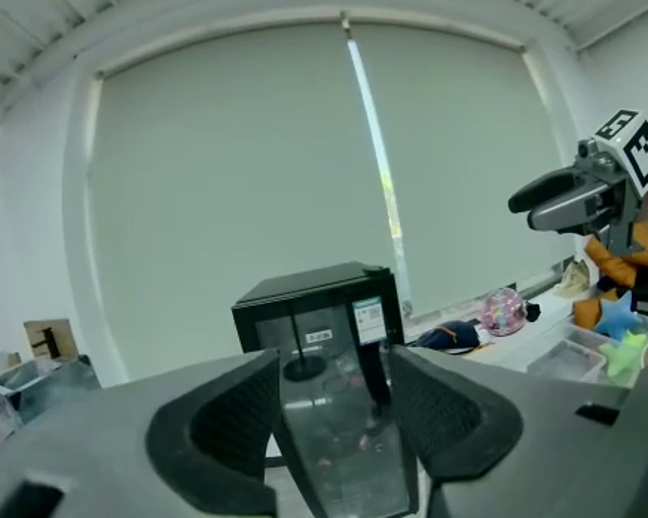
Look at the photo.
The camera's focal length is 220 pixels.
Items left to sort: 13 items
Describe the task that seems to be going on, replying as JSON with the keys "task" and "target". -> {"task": "approaching with an open gripper", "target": "black cabinet with a glass door"}
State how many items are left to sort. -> There are 13 items left to sort.
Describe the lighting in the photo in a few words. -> Fairly even, cool indoor light
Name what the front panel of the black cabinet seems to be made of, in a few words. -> Clear glass or plastic
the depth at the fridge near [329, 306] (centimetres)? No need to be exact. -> 51 cm.
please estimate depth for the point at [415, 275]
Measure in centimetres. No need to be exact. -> 120 cm.
